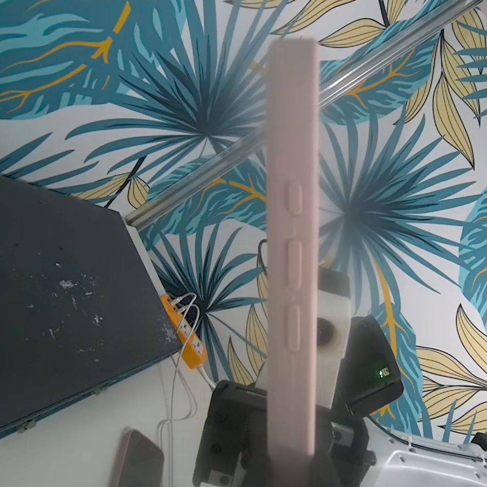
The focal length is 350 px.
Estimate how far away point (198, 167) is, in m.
0.832
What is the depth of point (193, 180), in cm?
84.4
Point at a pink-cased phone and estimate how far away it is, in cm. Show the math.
Position in the image: (294, 350)
Opposite edges: (269, 308), (315, 308)
Size in the image = 315 - 269 = 46 px
Actual size ≈ 1.0 cm
Distance = focal length × actual size / size in the image = 350 × 1.0 / 46 = 7.6 cm
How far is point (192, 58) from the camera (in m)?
0.540
